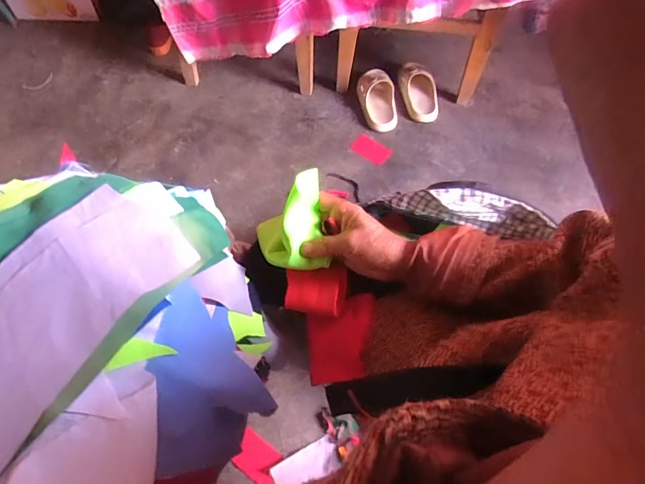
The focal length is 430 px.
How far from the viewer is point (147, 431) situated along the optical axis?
1.094ft

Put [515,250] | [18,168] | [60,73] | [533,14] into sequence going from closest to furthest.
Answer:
[515,250]
[533,14]
[18,168]
[60,73]

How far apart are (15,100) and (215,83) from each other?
57.3 cm

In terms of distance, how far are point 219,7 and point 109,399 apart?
96.9 cm

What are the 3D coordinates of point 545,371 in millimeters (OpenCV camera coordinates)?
(139, 81, 272)

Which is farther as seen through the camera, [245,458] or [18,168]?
[18,168]

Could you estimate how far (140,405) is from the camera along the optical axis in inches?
12.78

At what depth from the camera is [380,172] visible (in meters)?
1.109

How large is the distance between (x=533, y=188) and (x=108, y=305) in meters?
1.042

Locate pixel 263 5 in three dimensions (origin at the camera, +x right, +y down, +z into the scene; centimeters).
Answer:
(-13.6, -53.8, 96.6)

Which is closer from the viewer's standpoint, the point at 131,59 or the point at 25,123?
the point at 25,123

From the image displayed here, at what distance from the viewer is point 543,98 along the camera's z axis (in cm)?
123.5

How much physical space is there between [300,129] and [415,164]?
0.326 metres

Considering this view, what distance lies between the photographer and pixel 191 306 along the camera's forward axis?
1.222ft

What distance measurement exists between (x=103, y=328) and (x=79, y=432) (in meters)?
0.080

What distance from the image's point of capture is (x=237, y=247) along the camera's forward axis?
0.925 metres

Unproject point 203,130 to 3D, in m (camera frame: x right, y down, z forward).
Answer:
(-0.329, -0.305, 1.157)

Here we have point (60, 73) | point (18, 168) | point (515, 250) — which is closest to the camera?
point (515, 250)

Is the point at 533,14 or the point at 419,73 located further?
the point at 419,73

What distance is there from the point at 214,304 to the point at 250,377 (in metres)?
0.078

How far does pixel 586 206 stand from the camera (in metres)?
1.032

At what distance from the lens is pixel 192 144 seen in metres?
1.126

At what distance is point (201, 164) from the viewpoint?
1.085 meters
